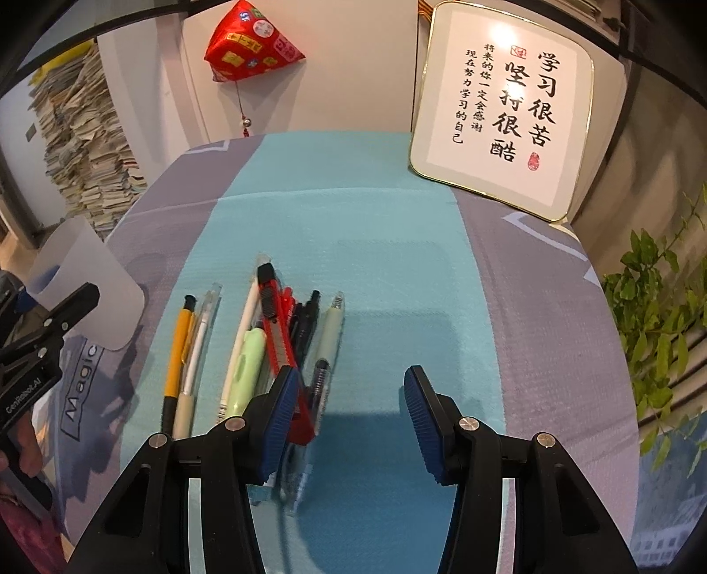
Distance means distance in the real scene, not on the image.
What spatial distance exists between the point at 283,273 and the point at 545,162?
11.17 inches

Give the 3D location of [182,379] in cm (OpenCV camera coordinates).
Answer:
(-11.3, 5.2, 15.2)

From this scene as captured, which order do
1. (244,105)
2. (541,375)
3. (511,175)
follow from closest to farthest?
(541,375) → (511,175) → (244,105)

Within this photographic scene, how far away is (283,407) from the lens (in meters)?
0.093

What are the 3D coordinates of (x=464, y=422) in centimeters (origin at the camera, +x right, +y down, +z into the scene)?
(3.5, 3.8, 7.4)

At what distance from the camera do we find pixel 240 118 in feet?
1.678

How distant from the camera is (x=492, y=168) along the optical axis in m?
0.234

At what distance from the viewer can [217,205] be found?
256 millimetres

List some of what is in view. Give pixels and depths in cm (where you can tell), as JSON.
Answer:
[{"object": "framed calligraphy board", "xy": [504, 105], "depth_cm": 19.4}, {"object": "red utility knife", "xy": [278, 335], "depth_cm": 15.5}, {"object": "green pen", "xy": [248, 366], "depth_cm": 14.1}, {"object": "yellow pen", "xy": [178, 348], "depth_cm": 15.8}, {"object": "green plant", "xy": [653, 318]}]

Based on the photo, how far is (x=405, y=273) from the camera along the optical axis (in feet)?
0.649

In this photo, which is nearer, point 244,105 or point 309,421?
point 309,421

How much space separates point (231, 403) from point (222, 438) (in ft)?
0.235

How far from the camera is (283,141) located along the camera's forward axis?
343 mm

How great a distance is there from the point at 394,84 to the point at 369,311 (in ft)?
1.728

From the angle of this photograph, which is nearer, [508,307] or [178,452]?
[178,452]

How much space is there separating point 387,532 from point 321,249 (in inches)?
7.88

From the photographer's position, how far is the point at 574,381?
14.2cm

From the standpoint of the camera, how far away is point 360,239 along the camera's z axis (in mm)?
218
